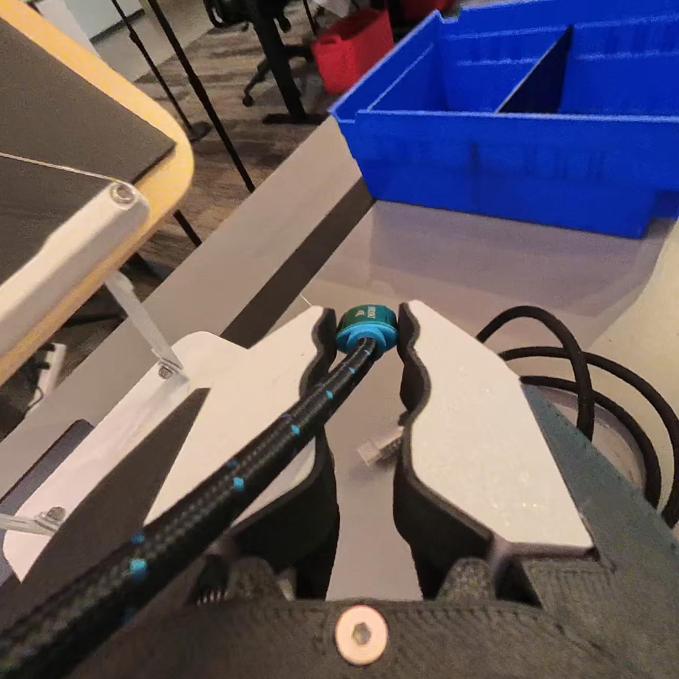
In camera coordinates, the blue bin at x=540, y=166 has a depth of 31.2 cm.
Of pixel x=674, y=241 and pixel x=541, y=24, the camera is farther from pixel x=541, y=24.
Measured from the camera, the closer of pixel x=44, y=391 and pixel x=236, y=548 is pixel x=236, y=548.
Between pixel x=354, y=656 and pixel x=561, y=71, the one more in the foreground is pixel x=354, y=656.
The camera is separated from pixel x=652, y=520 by 6.2 cm.
